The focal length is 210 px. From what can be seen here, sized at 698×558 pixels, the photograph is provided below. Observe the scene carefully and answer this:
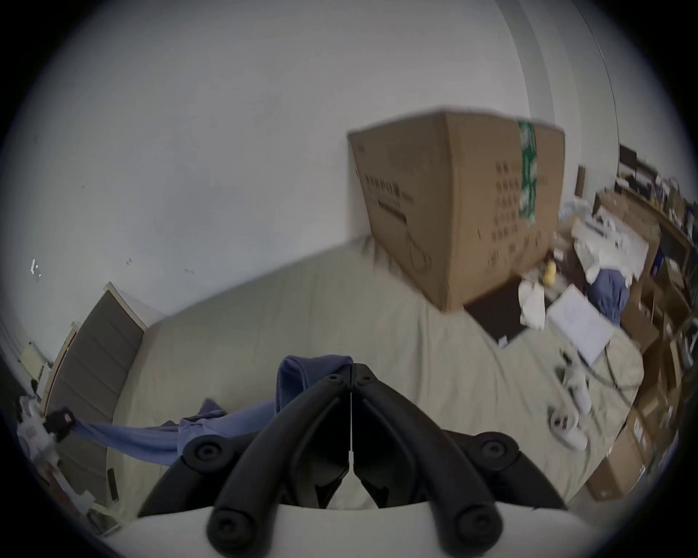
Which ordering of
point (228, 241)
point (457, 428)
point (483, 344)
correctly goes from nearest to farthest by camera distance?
1. point (457, 428)
2. point (483, 344)
3. point (228, 241)

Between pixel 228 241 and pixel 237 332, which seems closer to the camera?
pixel 237 332

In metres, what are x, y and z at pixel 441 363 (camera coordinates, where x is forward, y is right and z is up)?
(0.439, 0.223, -0.203)

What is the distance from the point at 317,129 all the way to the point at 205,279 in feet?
2.850

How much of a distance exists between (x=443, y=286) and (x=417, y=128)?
391mm

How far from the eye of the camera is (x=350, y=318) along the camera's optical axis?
0.628 metres

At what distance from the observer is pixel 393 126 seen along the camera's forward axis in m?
0.422

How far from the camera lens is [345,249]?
95.7 centimetres

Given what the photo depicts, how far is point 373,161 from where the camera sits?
63.6 centimetres

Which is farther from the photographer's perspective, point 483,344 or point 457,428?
point 483,344

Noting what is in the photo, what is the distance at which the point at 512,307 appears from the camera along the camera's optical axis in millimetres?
488

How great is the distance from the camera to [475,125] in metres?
0.245

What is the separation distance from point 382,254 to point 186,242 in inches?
35.26

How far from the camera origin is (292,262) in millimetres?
983

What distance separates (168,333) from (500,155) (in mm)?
1465

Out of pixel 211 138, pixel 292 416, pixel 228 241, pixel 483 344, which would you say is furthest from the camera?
pixel 228 241

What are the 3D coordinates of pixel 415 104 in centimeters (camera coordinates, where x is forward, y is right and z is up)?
(68.3, 30.4, 79.5)

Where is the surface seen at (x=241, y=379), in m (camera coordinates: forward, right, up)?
(0.531, -0.325, -0.303)

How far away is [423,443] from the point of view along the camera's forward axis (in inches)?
1.86

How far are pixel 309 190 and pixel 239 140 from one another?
364mm

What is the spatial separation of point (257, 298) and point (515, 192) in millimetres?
953

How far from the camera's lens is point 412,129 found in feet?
1.186
